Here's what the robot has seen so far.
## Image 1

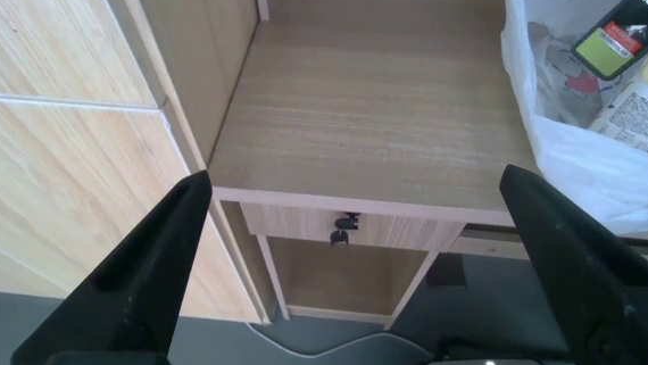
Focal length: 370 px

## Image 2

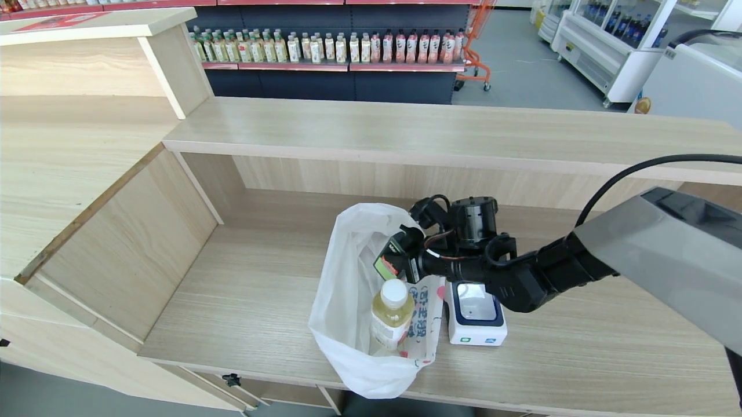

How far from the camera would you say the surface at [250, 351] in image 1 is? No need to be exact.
The camera sees the surface at [250, 351] in image 1 at a depth of 96 cm.
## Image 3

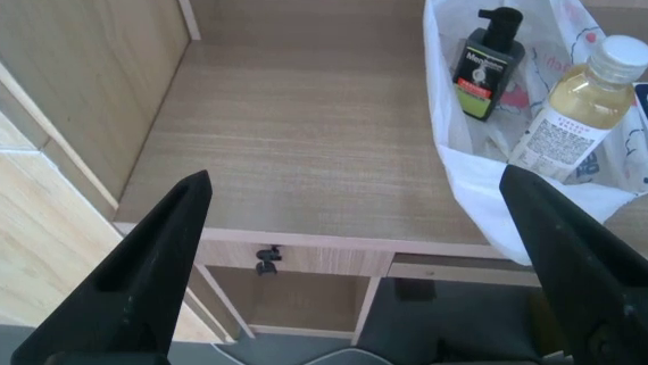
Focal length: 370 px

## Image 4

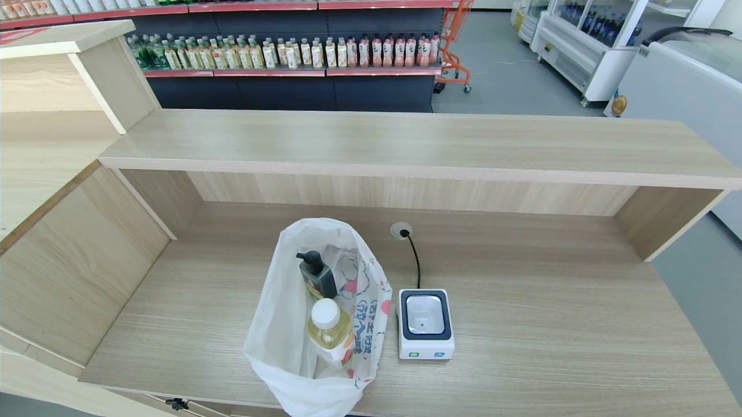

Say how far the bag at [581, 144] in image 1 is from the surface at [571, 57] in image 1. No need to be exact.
The direct distance between the bag at [581, 144] in image 1 and the surface at [571, 57] in image 1 works out to 27 cm.
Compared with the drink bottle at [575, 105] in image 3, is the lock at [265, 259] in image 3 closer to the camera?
No
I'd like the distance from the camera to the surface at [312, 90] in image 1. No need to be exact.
Looking through the camera, the surface at [312, 90] in image 1 is about 51 cm away.
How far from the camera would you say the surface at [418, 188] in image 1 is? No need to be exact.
The range from the camera to the surface at [418, 188] in image 1 is 42 cm.
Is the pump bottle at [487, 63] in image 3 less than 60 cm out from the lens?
Yes
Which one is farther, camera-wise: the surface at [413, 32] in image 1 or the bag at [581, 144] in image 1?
Of the surface at [413, 32] in image 1 and the bag at [581, 144] in image 1, the one sitting further away is the surface at [413, 32] in image 1.
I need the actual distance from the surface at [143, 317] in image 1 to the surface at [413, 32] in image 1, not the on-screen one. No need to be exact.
The segment joining the surface at [143, 317] in image 1 and the surface at [413, 32] in image 1 has a length of 60 cm.
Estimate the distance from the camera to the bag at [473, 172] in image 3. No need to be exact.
The depth of the bag at [473, 172] in image 3 is 34 cm.
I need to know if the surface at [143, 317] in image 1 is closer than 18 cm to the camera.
Yes
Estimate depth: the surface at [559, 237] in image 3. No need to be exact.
The camera sees the surface at [559, 237] in image 3 at a depth of 10 cm.
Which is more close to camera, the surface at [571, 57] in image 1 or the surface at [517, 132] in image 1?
Looking at the surface at [571, 57] in image 1 and the surface at [517, 132] in image 1, what sits nearer the lens is the surface at [517, 132] in image 1.
